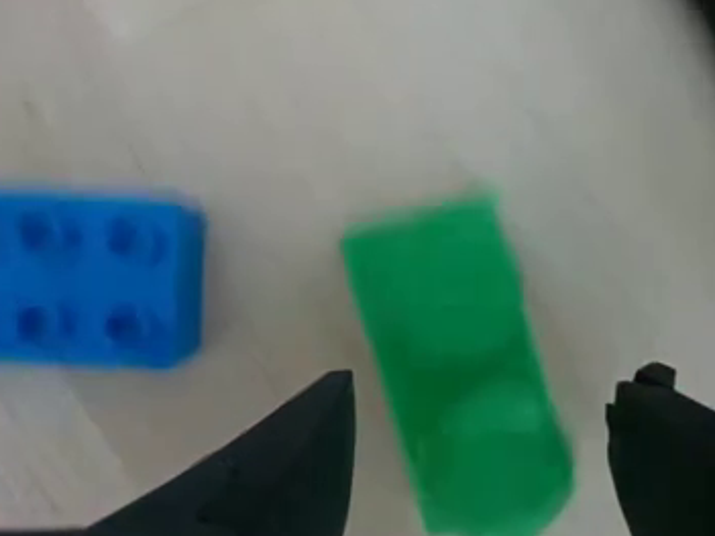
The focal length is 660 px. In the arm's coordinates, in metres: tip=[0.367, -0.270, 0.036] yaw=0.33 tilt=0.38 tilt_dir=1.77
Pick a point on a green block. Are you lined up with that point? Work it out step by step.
Green block: pixel (459, 392)
Spot straight below the gripper: (458, 375)
Error right in the image: about 0.000 m
Error up in the image: about -0.003 m
Image right, in the arm's axes = (cos(yaw), sin(yaw)) = (cos(0.33), sin(0.33)) = (0.946, 0.324)
Image up, in the arm's axes = (-sin(yaw), cos(yaw)) = (-0.324, 0.946)
Move = error right * image right + error up * image up = 0.000 * (0.946, 0.324) + (-0.003) * (-0.324, 0.946) = (0.001, -0.003) m
Goal = tip + move = (0.367, -0.270) + (0.001, -0.003) = (0.368, -0.273) m
Distance to move = sqrt(0.001^2 + (-0.003)^2) = 0.003 m
Lined up (within 0.02 m)? 0.003 < 0.02, so yes
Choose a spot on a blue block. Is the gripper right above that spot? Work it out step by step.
Blue block: pixel (15, 274)
Spot straight below the gripper: (458, 375)
Error right in the image: about -0.082 m
Error up in the image: about 0.021 m
Image right, in the arm's axes = (cos(yaw), sin(yaw)) = (cos(0.33), sin(0.33)) = (0.946, 0.324)
Image up, in the arm's axes = (-sin(yaw), cos(yaw)) = (-0.324, 0.946)
Move = error right * image right + error up * image up = -0.082 * (0.946, 0.324) + 0.021 * (-0.324, 0.946) = (-0.084, -0.007) m
Goal = tip + move = (0.367, -0.270) + (-0.084, -0.007) = (0.283, -0.277) m
Distance to move = sqrt((-0.084)^2 + (-0.007)^2) = 0.084 m
Lined up (within 0.02 m)? 0.084 >= 0.02, so no
